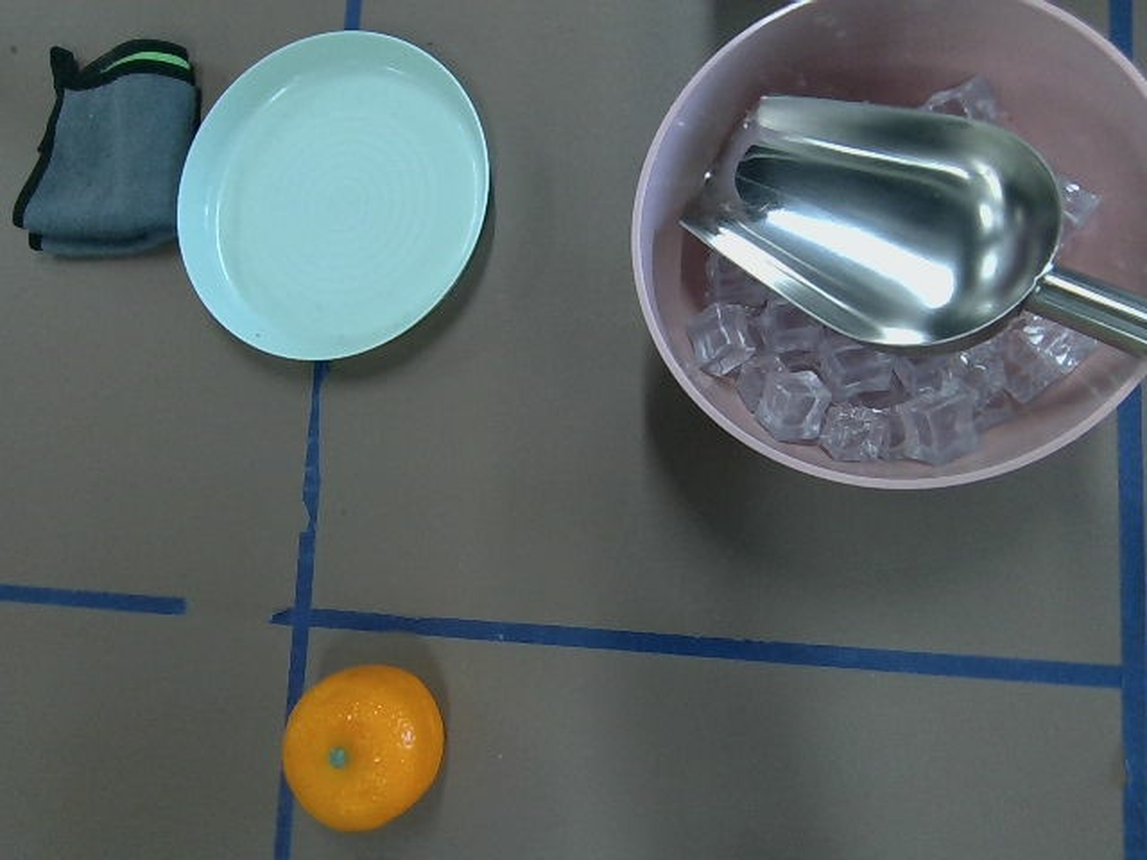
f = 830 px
If you counted objects on each side of the photo's vertical midline, which side's count, left or right, would include the plate @ (336, 180)?
(1) right
(2) left
=> 2
If the plate @ (336, 180) were pushed to the left in the image, would it end up nearer the photo's centre?
(1) no
(2) yes
=> 1
If this photo were cropped to just its right half, would most of the orange @ (364, 735) survive the crop?
(1) yes
(2) no
=> 2
Is the horizontal gap from the orange @ (364, 735) to the right edge bigger than half the image width?
(1) no
(2) yes
=> 2
